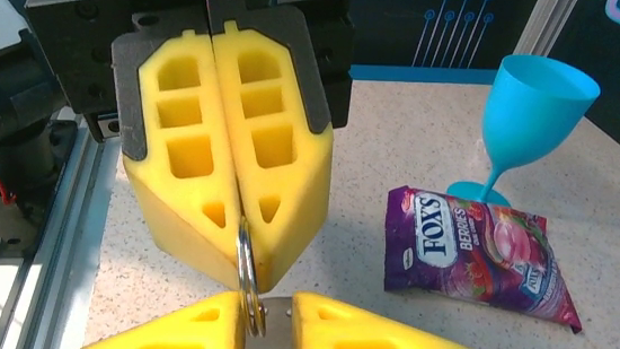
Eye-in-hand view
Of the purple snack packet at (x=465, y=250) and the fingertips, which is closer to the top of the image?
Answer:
the purple snack packet at (x=465, y=250)
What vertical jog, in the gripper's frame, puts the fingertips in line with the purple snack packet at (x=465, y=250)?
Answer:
down by 18.7 centimetres
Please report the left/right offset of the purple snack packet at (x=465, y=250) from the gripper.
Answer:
right by 18.3 centimetres
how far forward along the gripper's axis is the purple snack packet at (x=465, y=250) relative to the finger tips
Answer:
approximately 25.2 centimetres
